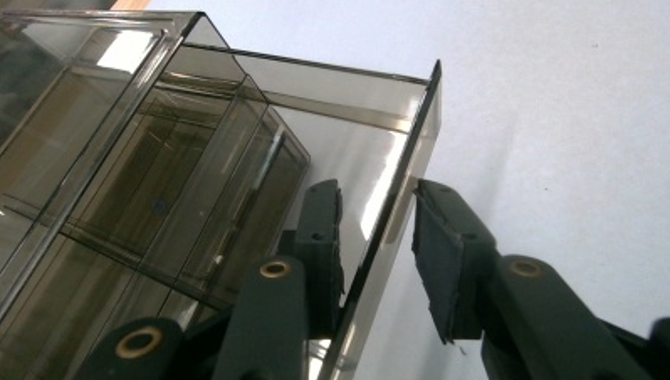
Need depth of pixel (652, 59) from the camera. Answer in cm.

Somewhere near 17.6 cm.

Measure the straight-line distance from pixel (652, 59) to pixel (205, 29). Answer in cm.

Around 20.7 cm.

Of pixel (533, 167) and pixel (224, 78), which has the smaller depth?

Should be pixel (224, 78).

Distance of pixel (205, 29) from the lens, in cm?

Roughly 12.4 cm.

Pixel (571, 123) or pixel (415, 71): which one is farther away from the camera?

That's pixel (415, 71).

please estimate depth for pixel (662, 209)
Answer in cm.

Pixel (662, 209) sits about 14.8 cm away.

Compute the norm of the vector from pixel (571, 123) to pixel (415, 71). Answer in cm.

I get 8.8 cm.

